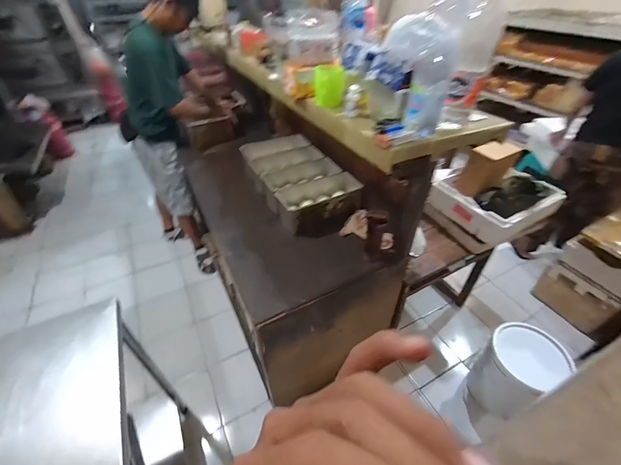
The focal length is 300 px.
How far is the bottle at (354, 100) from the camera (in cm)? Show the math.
Opposite edges: (354, 83), (351, 117)
Real span ≈ 9.7 cm
Apparent span = sqrt((354 - 351)^2 + (117 - 83)^2) = 34 px
Depth = focal length * real span / apparent span = 300 * 9.7 / 34 = 85.6 cm
